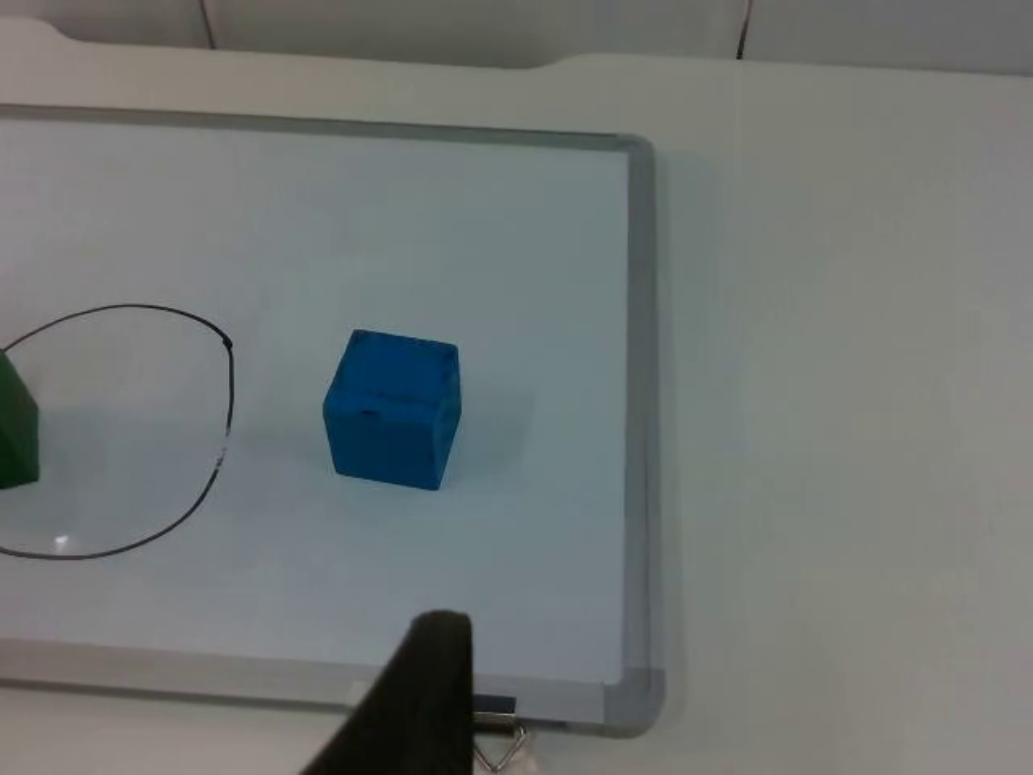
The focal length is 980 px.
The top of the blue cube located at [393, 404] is 5.7 cm above the work surface.
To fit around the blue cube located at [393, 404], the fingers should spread 6.4 cm.
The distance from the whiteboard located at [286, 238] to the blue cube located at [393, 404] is 19.7 cm.
